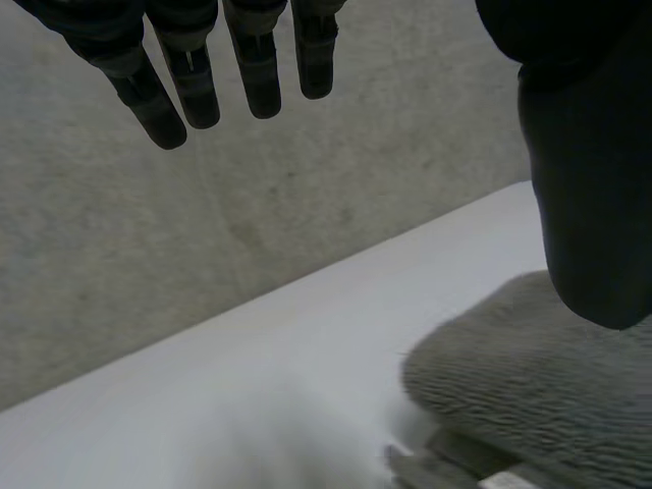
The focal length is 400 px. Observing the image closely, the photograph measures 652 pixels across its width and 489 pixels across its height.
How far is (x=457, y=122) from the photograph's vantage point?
0.803 m

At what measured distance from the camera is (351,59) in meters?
0.688

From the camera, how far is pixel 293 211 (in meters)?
0.663

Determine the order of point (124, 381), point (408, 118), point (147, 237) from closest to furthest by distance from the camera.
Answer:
point (124, 381)
point (147, 237)
point (408, 118)

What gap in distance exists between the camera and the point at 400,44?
0.729m

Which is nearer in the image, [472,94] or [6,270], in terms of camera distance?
[6,270]

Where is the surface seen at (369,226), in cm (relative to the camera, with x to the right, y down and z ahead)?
(7.7, -3.9, 72.9)

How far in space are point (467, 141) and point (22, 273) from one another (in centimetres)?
78.5

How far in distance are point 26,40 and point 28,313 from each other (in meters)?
0.342

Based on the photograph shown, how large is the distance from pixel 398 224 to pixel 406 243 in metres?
0.083

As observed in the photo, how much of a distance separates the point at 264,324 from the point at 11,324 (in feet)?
1.055

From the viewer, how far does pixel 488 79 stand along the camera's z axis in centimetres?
83.0

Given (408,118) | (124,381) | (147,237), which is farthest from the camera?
(408,118)

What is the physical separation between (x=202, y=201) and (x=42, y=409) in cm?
33.1

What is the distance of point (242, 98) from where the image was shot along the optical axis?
24.09 inches

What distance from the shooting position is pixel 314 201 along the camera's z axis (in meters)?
0.679

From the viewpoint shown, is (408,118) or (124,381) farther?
(408,118)

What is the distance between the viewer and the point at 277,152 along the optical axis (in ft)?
2.112

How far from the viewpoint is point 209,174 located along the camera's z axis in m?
0.599

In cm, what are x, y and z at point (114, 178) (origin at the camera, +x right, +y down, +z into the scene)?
(-29.1, -9.5, 54.4)

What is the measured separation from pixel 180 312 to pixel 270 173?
25.4cm

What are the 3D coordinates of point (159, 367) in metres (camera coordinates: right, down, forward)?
(-0.206, 0.147, 0.489)

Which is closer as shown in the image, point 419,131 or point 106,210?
point 106,210
